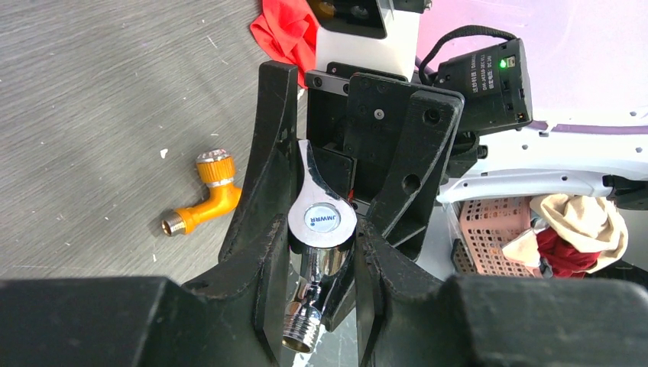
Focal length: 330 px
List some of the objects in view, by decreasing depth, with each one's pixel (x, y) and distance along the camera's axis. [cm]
- pink plastic basket: [487, 225], 84.6 cm
- beige cloth: [523, 249], 78.7 cm
- dark red cloth: [565, 260], 78.1 cm
- beige cloth: [590, 224], 71.9 cm
- red cloth: [286, 30], 46.7 cm
- orange pipe elbow: [216, 169], 34.7 cm

